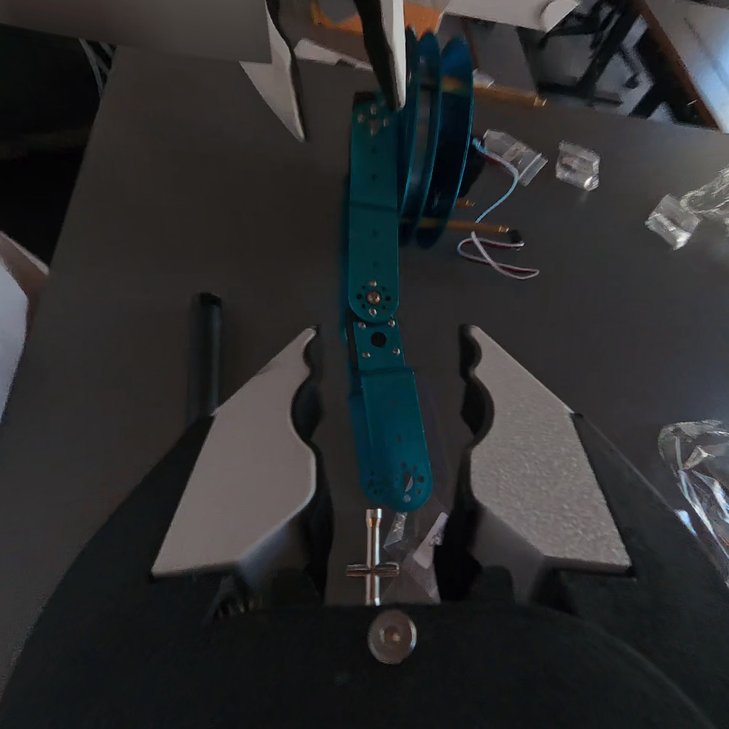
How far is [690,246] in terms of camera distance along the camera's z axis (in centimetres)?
33.9

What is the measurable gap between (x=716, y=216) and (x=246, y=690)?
50.7cm

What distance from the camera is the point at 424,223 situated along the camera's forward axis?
238 mm

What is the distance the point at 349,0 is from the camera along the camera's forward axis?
0.555ft

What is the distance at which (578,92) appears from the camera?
7.313ft

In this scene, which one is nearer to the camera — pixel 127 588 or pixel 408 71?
pixel 127 588

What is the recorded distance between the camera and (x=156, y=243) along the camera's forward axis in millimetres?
268

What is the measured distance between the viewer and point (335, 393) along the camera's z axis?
24.2 cm

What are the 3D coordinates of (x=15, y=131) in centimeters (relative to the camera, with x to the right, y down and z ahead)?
(-75.9, -51.8, 94.8)

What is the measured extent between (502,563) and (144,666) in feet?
0.17

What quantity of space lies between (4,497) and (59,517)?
27 millimetres

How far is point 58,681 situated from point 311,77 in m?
0.42

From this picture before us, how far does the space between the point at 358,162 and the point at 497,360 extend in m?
0.15

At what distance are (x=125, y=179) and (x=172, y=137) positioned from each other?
2.03 inches

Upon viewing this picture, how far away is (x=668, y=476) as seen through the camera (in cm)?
24.7

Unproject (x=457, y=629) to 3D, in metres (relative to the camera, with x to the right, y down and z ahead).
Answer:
(0.013, 0.034, 0.050)

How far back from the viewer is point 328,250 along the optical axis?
284 mm

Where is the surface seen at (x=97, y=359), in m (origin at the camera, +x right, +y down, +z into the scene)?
(-0.145, -0.003, 0.234)

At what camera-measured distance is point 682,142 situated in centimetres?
40.6

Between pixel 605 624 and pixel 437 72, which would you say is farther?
pixel 437 72
